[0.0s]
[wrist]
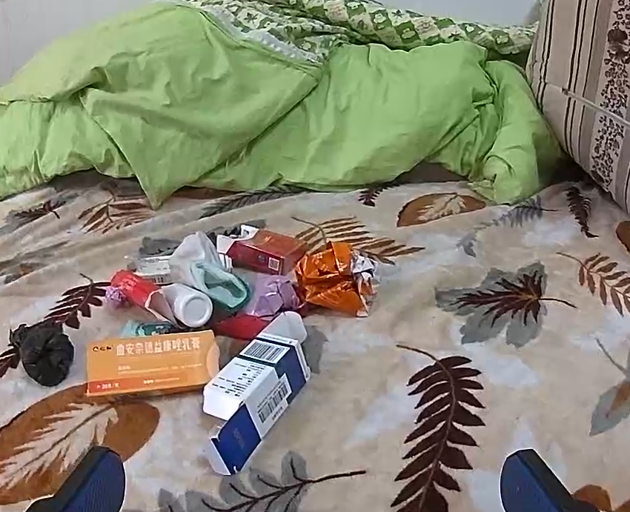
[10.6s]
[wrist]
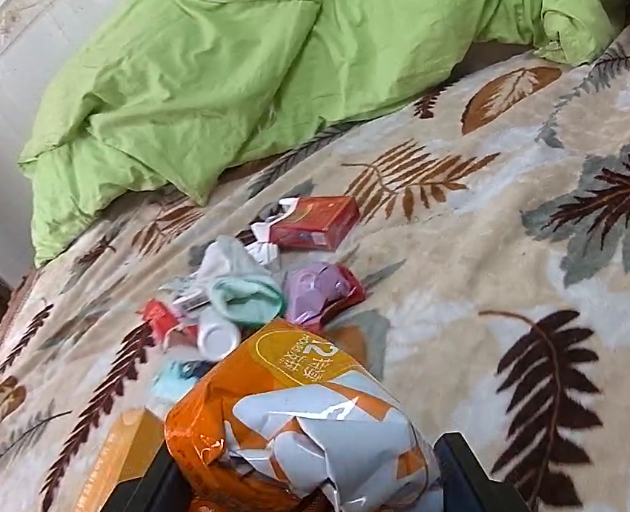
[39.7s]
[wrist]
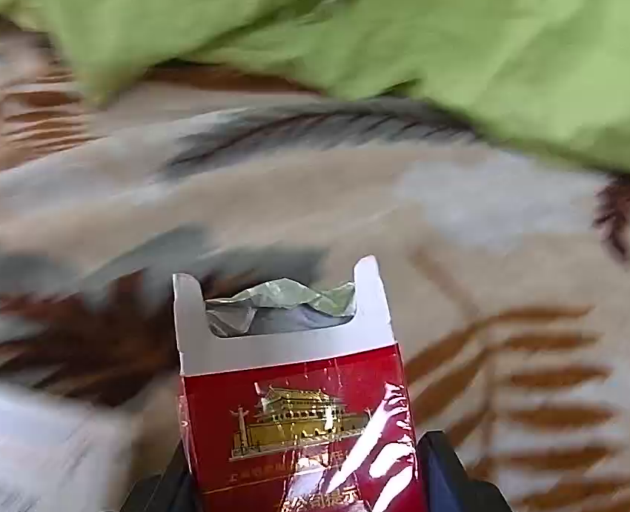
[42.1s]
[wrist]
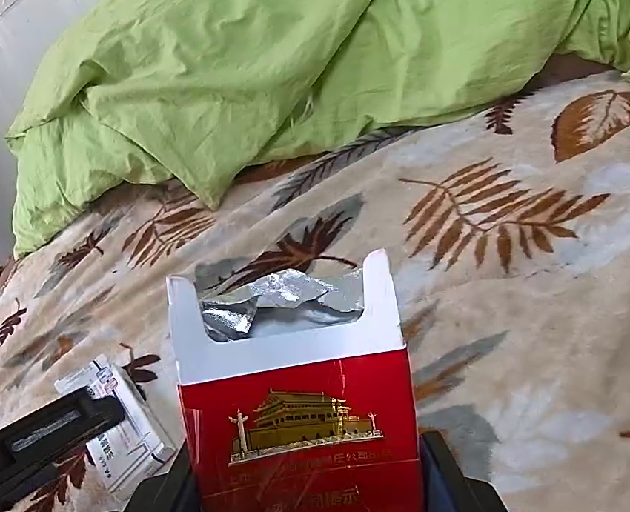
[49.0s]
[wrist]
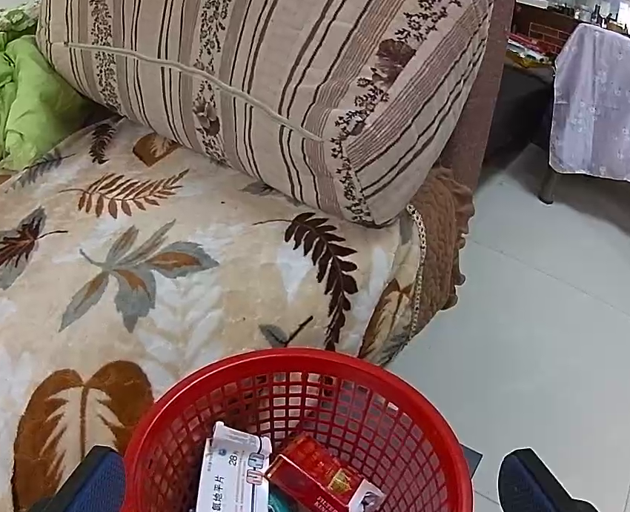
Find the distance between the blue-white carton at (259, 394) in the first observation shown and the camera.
0.290 m
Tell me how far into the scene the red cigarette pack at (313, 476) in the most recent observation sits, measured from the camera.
0.293 m
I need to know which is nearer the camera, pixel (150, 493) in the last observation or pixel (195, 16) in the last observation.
pixel (150, 493) in the last observation
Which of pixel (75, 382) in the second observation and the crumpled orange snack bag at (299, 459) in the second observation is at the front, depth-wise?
the crumpled orange snack bag at (299, 459) in the second observation
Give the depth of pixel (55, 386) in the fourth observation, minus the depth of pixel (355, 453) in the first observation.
0.076 m
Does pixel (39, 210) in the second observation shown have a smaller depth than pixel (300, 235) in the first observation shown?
no
